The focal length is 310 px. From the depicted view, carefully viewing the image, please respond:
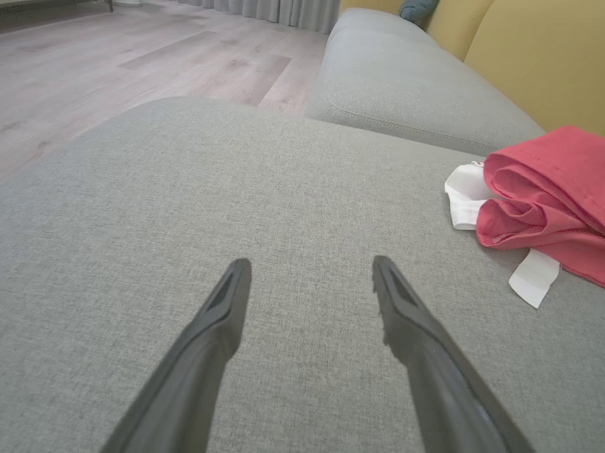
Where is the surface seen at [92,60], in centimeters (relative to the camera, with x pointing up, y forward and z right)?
(80.8, 151.0, -101.7)

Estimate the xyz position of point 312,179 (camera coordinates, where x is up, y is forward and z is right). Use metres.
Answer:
(0.043, 0.284, 0.009)

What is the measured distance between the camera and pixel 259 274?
0.646 ft

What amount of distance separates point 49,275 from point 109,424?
0.10 meters

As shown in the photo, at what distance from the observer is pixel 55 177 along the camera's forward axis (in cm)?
25.6

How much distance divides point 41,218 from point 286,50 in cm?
253.2

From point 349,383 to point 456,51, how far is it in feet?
5.84

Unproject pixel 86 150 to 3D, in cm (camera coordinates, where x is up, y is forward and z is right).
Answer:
(7.2, 29.3, -20.4)

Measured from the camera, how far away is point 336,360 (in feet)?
0.54

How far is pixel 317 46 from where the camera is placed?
105.65 inches

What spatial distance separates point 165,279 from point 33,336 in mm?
69

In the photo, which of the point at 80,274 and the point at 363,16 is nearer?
the point at 80,274

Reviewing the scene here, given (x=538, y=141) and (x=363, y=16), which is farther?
(x=363, y=16)

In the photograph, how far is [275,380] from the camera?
15.3 cm

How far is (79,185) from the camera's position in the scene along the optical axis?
0.810 feet

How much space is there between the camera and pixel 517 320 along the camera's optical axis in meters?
0.20

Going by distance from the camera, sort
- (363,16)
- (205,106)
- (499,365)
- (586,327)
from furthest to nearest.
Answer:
(363,16)
(205,106)
(586,327)
(499,365)

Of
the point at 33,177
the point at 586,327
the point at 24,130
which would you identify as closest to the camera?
the point at 586,327

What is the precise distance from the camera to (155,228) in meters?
0.22

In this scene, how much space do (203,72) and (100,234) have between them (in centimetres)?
169.1

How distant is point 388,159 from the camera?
1.131 feet

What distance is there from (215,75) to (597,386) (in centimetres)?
183.6

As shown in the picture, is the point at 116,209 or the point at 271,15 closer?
the point at 116,209
